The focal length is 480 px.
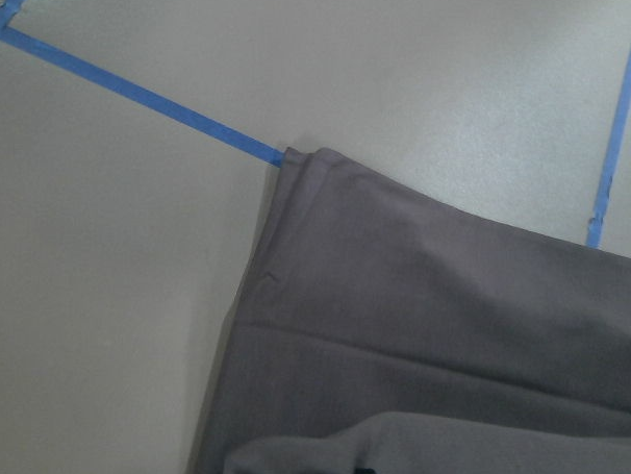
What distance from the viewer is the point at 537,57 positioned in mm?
354

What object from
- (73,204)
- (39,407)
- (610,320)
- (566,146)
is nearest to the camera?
(39,407)

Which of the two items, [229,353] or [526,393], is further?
[526,393]

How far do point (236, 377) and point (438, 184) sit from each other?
175mm

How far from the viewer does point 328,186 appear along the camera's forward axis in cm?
30.2

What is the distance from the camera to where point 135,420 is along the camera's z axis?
25.7 centimetres

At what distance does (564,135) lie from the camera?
0.345m

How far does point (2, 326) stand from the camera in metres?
0.254

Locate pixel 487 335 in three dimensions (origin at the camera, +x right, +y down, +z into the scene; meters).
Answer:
(0.108, 0.062, 0.303)

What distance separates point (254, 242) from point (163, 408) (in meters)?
0.104

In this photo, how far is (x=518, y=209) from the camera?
0.325 meters

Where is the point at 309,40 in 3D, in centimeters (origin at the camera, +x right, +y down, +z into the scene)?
(-0.4, -13.0, 32.1)

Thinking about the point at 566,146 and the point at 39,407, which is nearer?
the point at 39,407

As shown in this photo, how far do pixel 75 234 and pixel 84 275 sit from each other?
0.024m

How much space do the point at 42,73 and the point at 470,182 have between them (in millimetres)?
273

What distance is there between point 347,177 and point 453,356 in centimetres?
12.8

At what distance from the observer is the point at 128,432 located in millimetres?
255

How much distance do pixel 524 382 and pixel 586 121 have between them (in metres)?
0.194

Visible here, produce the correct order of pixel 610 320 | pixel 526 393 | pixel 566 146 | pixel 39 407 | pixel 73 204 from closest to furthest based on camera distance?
pixel 39 407, pixel 73 204, pixel 526 393, pixel 610 320, pixel 566 146

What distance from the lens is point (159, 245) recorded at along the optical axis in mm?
277

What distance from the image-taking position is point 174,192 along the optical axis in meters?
0.284

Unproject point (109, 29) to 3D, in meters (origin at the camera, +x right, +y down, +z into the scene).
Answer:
(-0.126, -0.127, 0.296)

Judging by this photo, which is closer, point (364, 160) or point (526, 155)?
point (364, 160)
